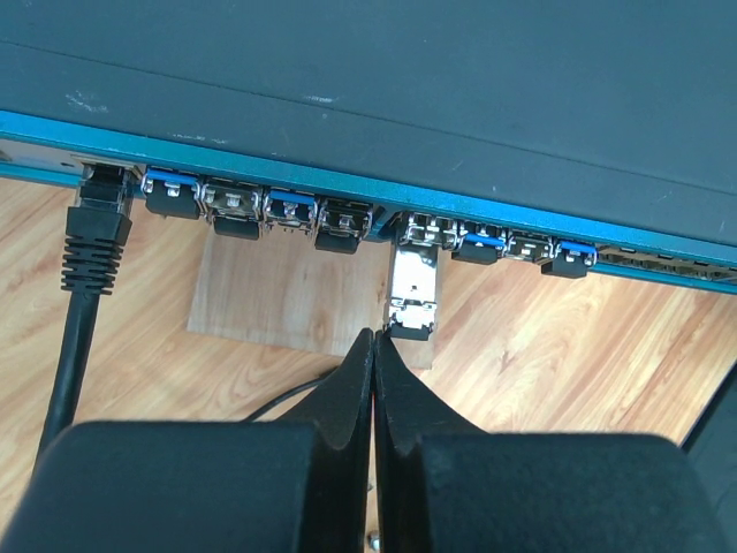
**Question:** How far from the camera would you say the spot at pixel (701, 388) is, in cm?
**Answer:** It's about 48.3 cm away.

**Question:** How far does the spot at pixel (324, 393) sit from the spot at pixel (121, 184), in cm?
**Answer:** 7.9 cm

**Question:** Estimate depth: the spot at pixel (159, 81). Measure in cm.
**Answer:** I'd say 10.1 cm.

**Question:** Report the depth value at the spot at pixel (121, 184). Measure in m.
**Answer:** It's about 0.119 m away.

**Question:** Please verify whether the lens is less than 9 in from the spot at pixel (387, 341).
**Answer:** yes

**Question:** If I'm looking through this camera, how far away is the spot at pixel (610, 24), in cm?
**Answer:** Somewhere near 13.1 cm.

